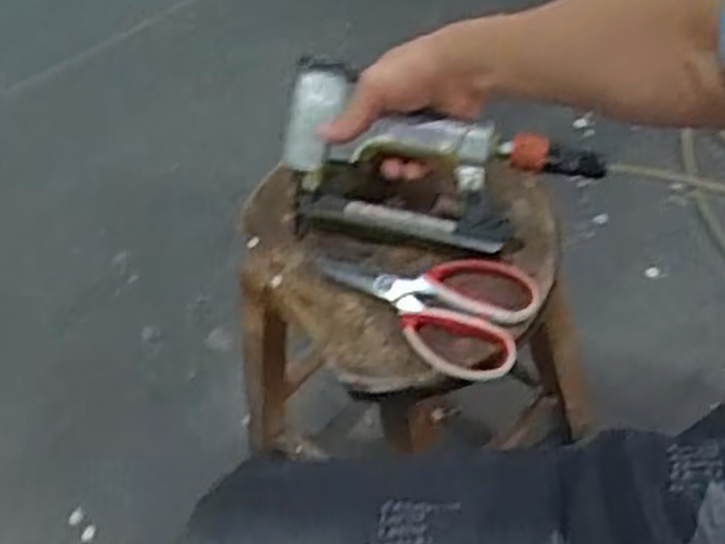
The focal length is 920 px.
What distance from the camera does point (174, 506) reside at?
1.144 metres

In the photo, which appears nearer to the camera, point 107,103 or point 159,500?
point 159,500

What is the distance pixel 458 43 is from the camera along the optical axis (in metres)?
0.678

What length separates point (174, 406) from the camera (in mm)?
1168

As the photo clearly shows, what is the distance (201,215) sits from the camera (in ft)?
4.049

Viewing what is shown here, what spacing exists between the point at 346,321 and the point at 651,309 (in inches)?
23.87

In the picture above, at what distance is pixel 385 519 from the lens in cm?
53.2

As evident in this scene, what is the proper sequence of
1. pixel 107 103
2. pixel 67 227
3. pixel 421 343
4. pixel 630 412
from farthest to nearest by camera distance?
pixel 107 103
pixel 67 227
pixel 630 412
pixel 421 343

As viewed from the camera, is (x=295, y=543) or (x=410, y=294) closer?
(x=295, y=543)

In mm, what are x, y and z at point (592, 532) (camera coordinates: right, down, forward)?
(126, 142, 501)

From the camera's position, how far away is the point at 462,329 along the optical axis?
71.3cm

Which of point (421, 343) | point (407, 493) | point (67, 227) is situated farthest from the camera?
point (67, 227)

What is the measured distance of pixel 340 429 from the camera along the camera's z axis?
1130mm

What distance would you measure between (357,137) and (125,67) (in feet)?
3.054

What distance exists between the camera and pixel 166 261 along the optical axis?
126.8 centimetres

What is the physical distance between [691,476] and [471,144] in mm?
322

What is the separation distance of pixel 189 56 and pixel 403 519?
113.7 centimetres

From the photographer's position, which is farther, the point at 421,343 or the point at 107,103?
the point at 107,103

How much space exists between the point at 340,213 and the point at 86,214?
2.196 feet

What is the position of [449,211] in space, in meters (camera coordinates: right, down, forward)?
(0.071, -0.049, 0.750)

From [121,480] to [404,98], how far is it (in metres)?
0.655

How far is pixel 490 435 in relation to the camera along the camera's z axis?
1.074m

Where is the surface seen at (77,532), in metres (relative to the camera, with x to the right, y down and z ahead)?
(-0.342, 0.313, 1.116)
